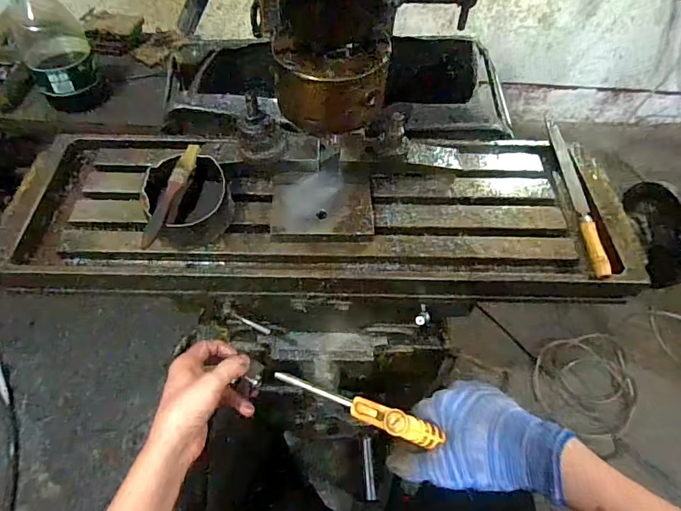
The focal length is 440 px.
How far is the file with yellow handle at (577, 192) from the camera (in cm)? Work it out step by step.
Edges: (546, 119), (605, 278)
True size across the line of sight ≈ 22.8 cm
Size in the image = √((605 − 546)² + (278 − 119)²) = 170 px
Distance = focal length × true size / size in the image = 440 × 22.8 / 170 = 59.0 cm
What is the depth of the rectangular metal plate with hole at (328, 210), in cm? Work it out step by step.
Edges: (271, 208), (372, 206)
True size across the line of sight ≈ 13.1 cm
Size in the image = √((372 − 271)² + (208 − 206)²) = 101 px
Distance = focal length × true size / size in the image = 440 × 13.1 / 101 = 57.1 cm
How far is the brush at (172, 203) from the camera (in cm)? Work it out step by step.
Edges: (196, 144), (148, 247)
True size across the line of sight ≈ 13.6 cm
Size in the image = √((196 − 148)² + (247 − 144)²) = 114 px
Distance = focal length × true size / size in the image = 440 × 13.6 / 114 = 52.5 cm
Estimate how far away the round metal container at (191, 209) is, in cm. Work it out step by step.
Edges: (140, 202), (233, 202)
True size across the line of sight ≈ 11.6 cm
Size in the image = 233 − 140 = 93 px
Distance = focal length × true size / size in the image = 440 × 11.6 / 93 = 54.9 cm
